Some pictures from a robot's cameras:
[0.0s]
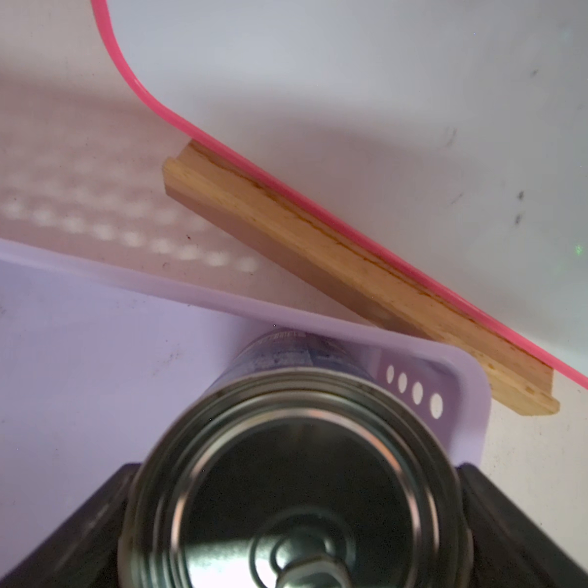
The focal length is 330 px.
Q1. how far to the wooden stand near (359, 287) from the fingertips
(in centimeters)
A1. 7.0 cm.

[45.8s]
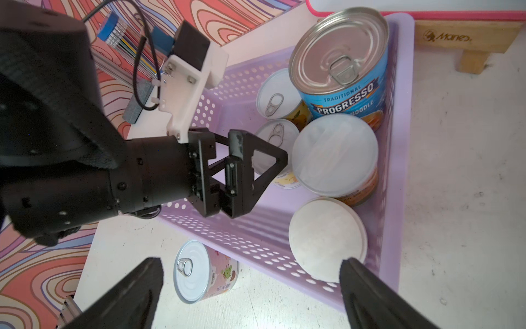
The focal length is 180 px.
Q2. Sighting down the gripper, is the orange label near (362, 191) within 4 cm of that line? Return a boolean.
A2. False

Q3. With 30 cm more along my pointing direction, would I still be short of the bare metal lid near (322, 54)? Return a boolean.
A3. False

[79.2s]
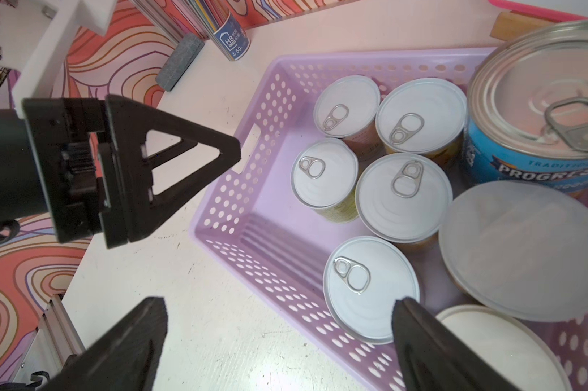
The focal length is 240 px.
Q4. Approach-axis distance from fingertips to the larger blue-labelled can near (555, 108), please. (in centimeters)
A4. 8.0 cm.

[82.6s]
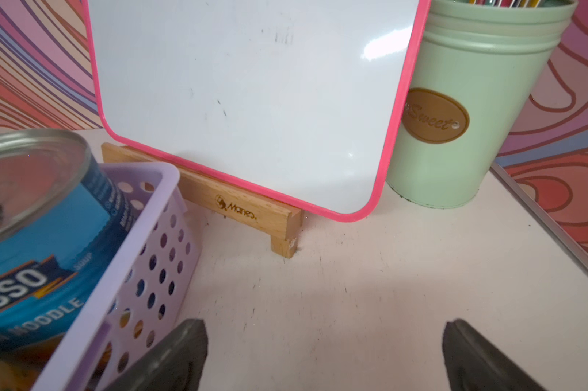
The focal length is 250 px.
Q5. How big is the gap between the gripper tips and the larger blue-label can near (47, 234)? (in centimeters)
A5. 11.9 cm.

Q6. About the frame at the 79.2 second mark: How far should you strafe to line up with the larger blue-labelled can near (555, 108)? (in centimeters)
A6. 15.7 cm right.

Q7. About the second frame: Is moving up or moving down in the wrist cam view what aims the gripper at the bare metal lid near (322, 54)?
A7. Up.

